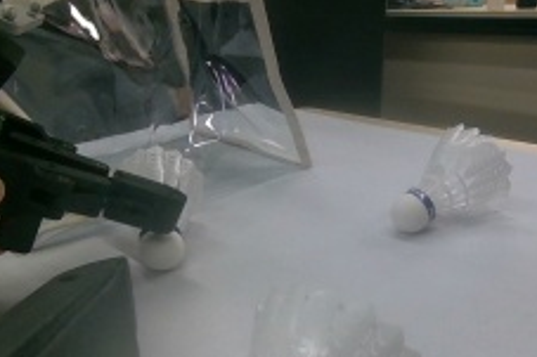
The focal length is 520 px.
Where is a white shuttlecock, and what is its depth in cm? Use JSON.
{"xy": [464, 187], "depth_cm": 32.7}
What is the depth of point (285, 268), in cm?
30.2
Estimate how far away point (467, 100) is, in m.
1.706
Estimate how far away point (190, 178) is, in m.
0.352
